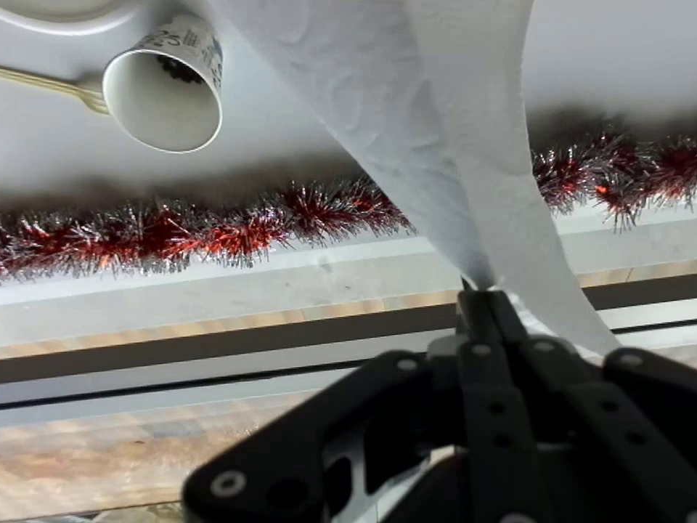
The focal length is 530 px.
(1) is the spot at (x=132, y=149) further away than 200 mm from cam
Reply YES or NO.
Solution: YES
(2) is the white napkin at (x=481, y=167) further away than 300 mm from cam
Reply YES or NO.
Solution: NO
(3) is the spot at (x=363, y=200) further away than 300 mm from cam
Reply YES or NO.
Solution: YES
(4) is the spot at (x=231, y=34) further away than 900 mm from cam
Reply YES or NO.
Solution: NO
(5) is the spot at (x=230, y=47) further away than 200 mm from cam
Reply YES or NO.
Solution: YES
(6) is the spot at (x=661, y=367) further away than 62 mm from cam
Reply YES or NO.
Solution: YES
